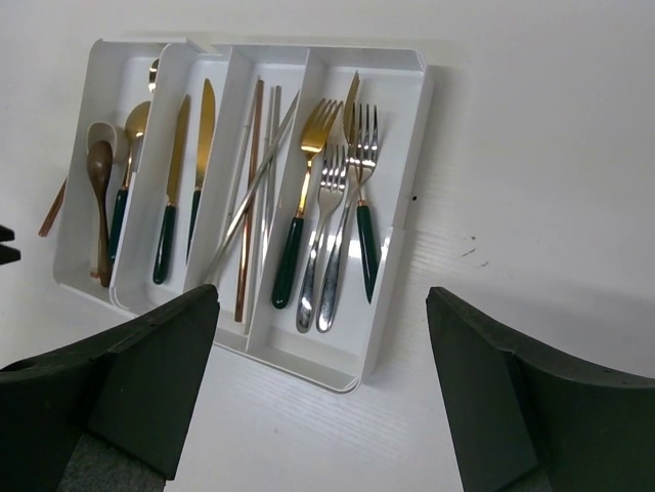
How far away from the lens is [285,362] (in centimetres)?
33.8

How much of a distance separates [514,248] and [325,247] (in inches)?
5.93

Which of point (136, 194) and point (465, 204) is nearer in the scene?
point (465, 204)

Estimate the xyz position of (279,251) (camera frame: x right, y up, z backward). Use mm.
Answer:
(-50, -8, -357)

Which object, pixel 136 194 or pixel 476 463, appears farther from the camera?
pixel 136 194

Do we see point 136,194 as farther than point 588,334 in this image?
Yes

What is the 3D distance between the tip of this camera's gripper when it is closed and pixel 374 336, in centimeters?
16.9

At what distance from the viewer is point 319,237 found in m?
0.349

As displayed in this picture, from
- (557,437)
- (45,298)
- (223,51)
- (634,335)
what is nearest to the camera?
(557,437)

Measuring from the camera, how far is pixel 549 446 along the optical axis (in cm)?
6.5

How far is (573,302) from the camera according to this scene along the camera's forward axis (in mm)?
281

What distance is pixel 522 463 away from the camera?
7.4 cm

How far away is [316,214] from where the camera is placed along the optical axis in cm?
35.4

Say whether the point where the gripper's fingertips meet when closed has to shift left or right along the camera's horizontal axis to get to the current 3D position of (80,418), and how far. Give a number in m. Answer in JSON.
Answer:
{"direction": "left", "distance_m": 0.040}

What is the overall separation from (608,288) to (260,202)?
28.7 centimetres

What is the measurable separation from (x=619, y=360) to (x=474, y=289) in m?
0.104

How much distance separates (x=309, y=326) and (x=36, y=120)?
1.546 feet

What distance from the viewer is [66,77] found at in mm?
502

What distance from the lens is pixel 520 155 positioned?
0.298 m

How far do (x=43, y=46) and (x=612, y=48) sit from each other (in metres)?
0.638

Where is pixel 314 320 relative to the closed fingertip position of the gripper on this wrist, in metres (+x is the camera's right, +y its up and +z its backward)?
(-0.013, -0.048, -0.203)

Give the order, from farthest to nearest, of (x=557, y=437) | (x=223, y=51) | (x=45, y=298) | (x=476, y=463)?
(x=45, y=298), (x=223, y=51), (x=476, y=463), (x=557, y=437)

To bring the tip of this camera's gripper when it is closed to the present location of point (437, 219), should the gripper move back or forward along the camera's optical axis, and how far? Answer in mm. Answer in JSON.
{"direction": "forward", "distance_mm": 171}

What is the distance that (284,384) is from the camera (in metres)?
0.368

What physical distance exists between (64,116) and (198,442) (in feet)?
1.394

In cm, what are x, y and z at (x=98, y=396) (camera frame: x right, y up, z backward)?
(-4.6, -2.9, -7.6)

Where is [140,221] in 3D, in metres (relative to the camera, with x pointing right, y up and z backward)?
(-0.199, 0.021, -0.406)
